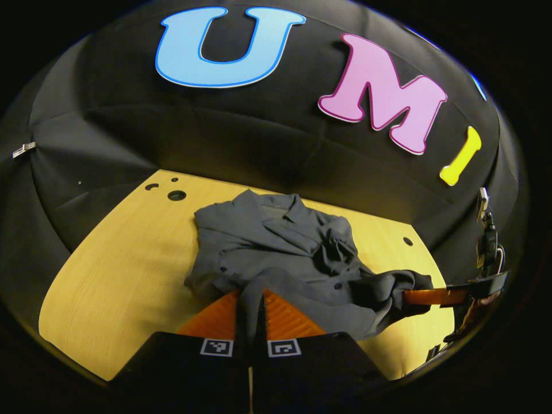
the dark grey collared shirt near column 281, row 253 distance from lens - 14.5 inches
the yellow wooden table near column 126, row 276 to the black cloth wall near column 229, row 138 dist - 16.7 inches
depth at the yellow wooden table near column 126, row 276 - 8.5 inches
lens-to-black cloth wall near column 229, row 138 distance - 17.0 inches
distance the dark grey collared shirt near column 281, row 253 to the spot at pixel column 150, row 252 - 10.4 inches
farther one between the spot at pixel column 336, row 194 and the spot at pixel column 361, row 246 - The spot at pixel column 336, row 194
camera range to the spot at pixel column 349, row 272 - 13.2 inches
